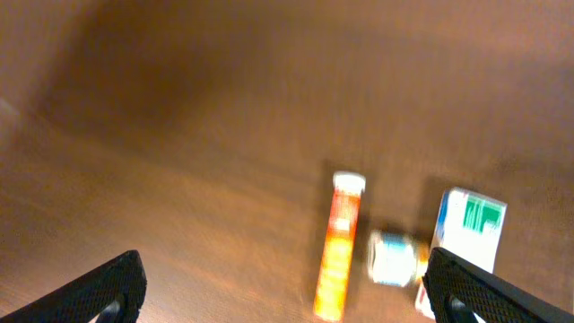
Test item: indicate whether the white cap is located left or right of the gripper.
right
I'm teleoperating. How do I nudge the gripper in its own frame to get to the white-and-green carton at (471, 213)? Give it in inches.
right 7.0; down 3.8; forward 6.3
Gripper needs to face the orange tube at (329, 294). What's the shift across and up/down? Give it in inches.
right 1.5; down 6.3
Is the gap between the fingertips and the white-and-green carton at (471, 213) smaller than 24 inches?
yes
